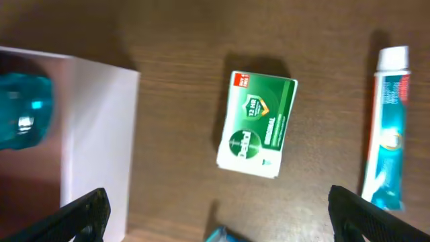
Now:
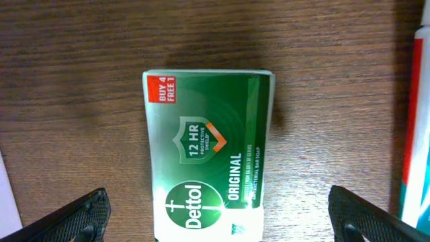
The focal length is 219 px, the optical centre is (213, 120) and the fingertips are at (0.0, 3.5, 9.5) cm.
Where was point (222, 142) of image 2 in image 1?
[266, 110]
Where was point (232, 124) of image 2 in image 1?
[273, 102]
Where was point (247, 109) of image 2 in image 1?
[282, 96]
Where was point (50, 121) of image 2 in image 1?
[168, 92]
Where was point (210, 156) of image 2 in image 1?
[259, 117]
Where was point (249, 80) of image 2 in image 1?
[285, 82]
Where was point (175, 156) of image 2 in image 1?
[241, 114]
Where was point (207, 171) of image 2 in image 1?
[256, 125]
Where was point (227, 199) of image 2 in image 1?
[263, 143]
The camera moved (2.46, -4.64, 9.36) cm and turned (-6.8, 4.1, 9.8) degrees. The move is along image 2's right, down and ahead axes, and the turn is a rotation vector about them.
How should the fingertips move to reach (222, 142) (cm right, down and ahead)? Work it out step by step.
Match in image 1: (266, 110)
Lens distortion: small
Corrected for the turn = (266, 110) rotated by (6.8, -4.1, -9.8) degrees = (246, 77)
Disparity in y = 77 - 142 = -65 px
Pixels from centre = 77 - 120 = -43 px
Depth = (focal length * move down - pixels from centre * move ahead) / disparity = (219 * (-4.64) - (-43) * 9.36) / (-65) = (-1016.16 - (-402.48)) / (-65) = -613.68 / (-65) = 9.4 cm
Right of the camera = (x - centre x) * depth / focal length = (222 - 213) * 9.4 / 219 = 0.4 cm
Down from the camera = (y - centre y) * depth / focal length = (142 - 120) * 9.4 / 219 = 0.9 cm
Offset = (right, down, depth) - fingertips = (0.4, 0.9, 9.4) - (0.0, 3.5, 9.5) = (0.4, -2.6, -0.1) cm
Is that point where the fingertips would close? no
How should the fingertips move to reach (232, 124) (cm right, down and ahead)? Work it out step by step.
Match in image 1: (273, 102)
Lens distortion: small
Corrected for the turn = (273, 102) rotated by (6.8, -4.1, -9.8) degrees = (251, 67)
Disparity in y = 67 - 124 = -57 px
Pixels from centre = 67 - 120 = -53 px
Depth = (focal length * move down - pixels from centre * move ahead) / disparity = (219 * (-4.64) - (-53) * 9.36) / (-57) = (-1016.16 - (-496.08)) / (-57) = -520.08 / (-57) = 9.1 cm
Right of the camera = (x - centre x) * depth / focal length = (232 - 213) * 9.1 / 219 = 0.8 cm
Down from the camera = (y - centre y) * depth / focal length = (124 - 120) * 9.1 / 219 = 0.2 cm
Offset = (right, down, depth) - fingertips = (0.8, 0.2, 9.1) - (0.0, 3.5, 9.5) = (0.8, -3.3, -0.4) cm
Is that point where the fingertips would close? no
